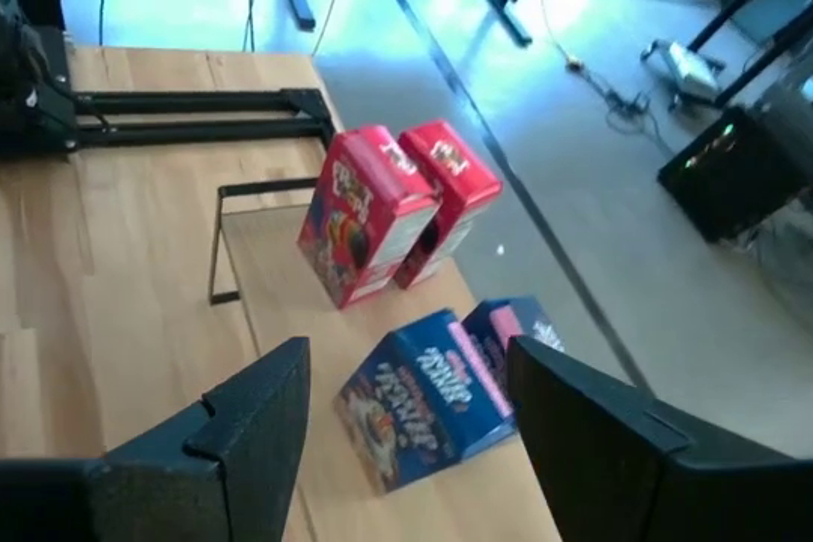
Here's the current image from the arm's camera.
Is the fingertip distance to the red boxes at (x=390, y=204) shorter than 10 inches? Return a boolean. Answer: true
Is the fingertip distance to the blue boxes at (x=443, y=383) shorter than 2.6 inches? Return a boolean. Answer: false
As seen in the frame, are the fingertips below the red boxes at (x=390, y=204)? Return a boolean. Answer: true
